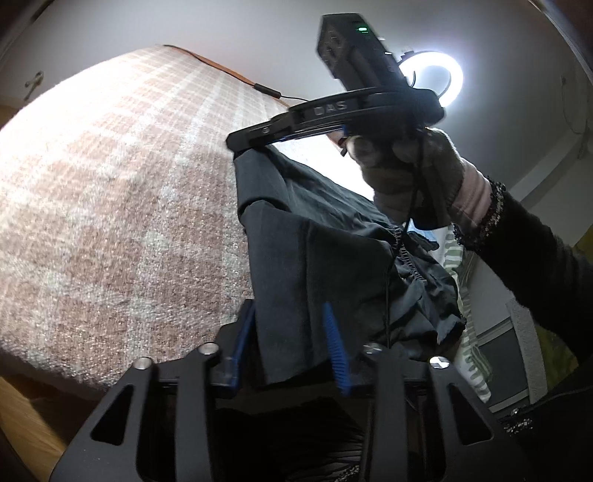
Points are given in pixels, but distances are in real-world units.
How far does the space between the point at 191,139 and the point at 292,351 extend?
185mm

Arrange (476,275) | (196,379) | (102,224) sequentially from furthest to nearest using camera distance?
1. (476,275)
2. (102,224)
3. (196,379)

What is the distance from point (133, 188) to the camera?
108mm

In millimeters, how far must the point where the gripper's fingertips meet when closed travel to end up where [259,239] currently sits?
43

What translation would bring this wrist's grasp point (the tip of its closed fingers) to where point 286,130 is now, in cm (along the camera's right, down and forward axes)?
(-0.5, -12.6, 3.5)

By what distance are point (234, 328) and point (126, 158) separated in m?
0.128

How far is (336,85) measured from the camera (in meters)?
0.487

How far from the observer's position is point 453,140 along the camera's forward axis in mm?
691

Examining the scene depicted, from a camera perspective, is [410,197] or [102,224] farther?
[410,197]

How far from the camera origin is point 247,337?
9.1 cm

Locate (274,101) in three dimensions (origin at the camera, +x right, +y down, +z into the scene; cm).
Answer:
(-4.4, -32.8, 44.3)

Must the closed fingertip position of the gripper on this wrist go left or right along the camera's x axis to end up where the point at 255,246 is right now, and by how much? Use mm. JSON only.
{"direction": "left", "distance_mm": 22}

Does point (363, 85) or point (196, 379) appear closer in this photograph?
point (196, 379)

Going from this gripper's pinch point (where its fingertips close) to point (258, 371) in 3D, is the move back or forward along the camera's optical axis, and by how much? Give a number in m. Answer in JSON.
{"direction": "back", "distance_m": 0.029}

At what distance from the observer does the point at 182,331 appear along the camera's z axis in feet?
0.293

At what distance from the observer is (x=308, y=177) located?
0.860 feet

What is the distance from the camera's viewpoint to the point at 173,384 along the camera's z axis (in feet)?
0.202

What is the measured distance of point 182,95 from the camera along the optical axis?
0.686 ft

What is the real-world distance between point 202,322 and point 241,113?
0.292 metres

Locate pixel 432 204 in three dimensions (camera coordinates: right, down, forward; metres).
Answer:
(0.135, -0.040, 0.190)

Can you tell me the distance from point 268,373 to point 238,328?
0.097 ft

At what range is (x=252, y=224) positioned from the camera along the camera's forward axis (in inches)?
5.47

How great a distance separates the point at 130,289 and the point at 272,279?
0.245 feet

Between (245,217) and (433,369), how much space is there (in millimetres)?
134

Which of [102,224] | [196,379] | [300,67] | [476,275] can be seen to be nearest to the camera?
[196,379]

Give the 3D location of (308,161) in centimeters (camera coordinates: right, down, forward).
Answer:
(2.3, -13.3, 34.2)

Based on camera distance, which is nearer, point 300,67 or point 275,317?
point 275,317
